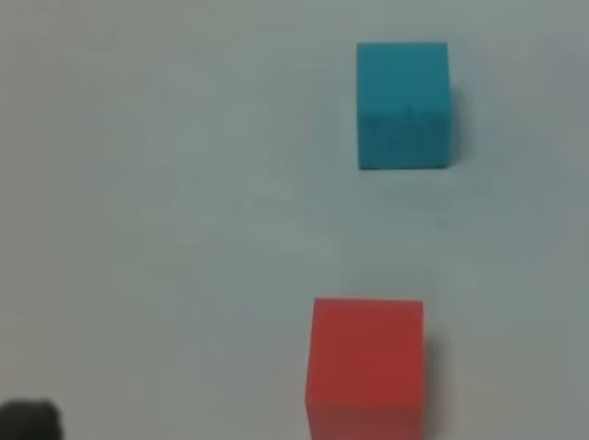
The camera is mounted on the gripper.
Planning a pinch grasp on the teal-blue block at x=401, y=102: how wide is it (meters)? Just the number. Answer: 0.037
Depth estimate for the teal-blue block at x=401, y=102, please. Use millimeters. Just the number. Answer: 395
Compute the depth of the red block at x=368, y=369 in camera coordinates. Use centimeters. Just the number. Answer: 32.5
